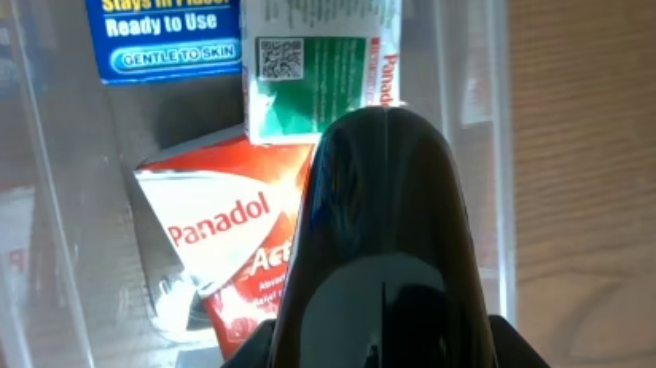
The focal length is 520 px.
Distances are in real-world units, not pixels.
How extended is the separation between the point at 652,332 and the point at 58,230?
1.006 feet

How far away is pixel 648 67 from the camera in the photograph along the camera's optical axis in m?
0.247

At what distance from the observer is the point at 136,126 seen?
0.711ft

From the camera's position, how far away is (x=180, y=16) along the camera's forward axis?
7.20 inches

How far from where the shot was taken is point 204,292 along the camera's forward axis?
0.197 meters

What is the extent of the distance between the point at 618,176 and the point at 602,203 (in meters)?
0.016

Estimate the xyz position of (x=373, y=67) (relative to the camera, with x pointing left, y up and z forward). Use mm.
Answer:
(-15, 38, 166)

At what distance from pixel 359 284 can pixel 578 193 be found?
0.731 ft

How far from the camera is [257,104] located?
0.550ft

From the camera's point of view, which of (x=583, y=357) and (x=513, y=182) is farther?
(x=583, y=357)

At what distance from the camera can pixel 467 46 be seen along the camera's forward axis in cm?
23.1

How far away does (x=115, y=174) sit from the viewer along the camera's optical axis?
21.9 cm

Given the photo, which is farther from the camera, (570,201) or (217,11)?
(570,201)

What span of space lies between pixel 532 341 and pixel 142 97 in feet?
0.739

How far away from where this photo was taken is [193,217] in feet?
0.619

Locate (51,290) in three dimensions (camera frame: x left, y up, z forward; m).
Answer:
(0.114, -0.044, 0.226)

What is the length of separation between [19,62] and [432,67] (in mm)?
167

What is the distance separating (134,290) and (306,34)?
0.458 feet

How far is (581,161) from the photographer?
0.252 meters

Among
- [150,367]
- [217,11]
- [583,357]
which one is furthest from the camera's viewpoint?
[583,357]

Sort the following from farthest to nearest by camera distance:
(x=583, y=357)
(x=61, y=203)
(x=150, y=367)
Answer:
(x=583, y=357) → (x=150, y=367) → (x=61, y=203)

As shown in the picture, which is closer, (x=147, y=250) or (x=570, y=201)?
(x=147, y=250)

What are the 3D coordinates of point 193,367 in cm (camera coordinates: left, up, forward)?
(6.0, -8.2, 24.2)
